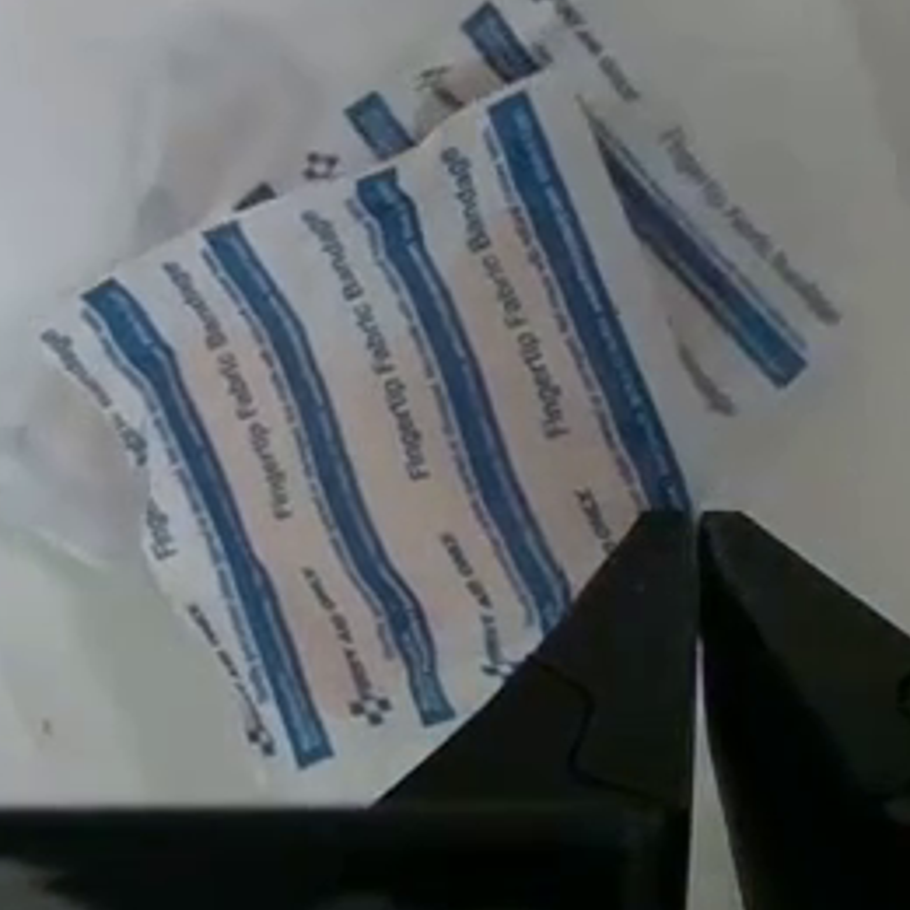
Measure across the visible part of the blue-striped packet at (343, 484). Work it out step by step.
Real size ≈ 6.4 cm
Edges: (157, 574), (665, 331)
Apparent size = √((665 - 157)² + (574 - 331)²) = 563 px
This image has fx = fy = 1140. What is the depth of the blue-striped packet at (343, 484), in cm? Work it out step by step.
Depth = focal length · real size / apparent size = 1140 · 6.4 / 563 = 13.0 cm
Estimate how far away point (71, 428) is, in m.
0.13
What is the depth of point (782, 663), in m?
0.08
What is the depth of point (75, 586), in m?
0.14
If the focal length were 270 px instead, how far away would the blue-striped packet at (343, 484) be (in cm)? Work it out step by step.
Depth = focal length · real size / apparent size = 270 · 6.4 / 563 = 3.1 cm
